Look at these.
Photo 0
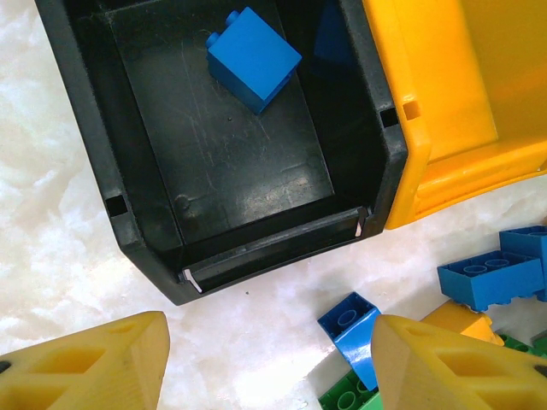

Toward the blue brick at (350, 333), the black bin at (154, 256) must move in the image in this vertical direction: down.
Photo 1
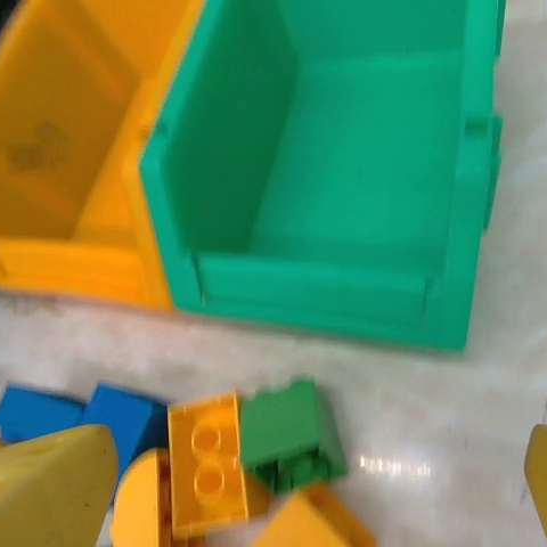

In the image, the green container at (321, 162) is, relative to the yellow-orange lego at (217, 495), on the right.
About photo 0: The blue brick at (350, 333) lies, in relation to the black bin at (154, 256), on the right side of it in the image.
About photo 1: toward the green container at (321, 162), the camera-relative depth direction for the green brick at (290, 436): farther
